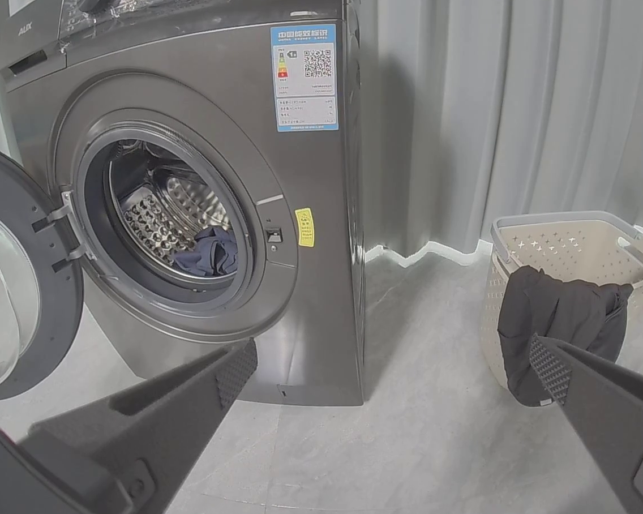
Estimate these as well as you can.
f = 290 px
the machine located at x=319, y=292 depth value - 43.7 cm
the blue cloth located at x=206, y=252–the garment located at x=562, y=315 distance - 63.7 cm
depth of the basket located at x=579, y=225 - 56.1 cm
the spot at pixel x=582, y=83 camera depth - 58.9 cm
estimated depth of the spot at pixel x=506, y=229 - 58.4 cm
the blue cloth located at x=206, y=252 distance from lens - 56.7 cm
